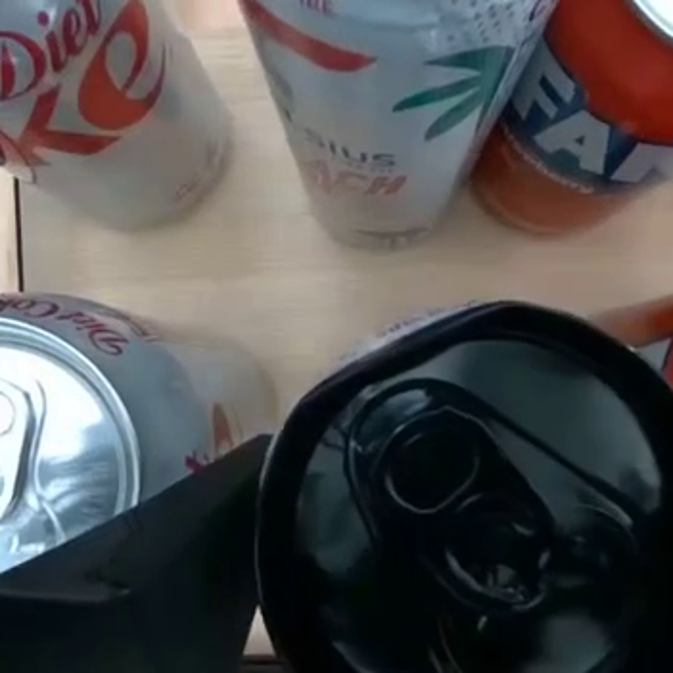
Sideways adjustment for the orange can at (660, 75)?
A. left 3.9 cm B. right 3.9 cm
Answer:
B
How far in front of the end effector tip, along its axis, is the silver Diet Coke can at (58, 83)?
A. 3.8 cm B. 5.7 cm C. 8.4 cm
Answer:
A
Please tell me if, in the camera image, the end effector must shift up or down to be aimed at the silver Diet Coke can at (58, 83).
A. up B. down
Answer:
A
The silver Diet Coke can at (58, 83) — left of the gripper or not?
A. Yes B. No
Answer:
A
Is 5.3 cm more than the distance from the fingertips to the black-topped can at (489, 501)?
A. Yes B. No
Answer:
A
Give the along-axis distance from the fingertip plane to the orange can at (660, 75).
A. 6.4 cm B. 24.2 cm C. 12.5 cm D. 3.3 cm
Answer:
D
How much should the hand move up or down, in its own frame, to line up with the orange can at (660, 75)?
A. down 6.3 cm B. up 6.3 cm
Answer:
B
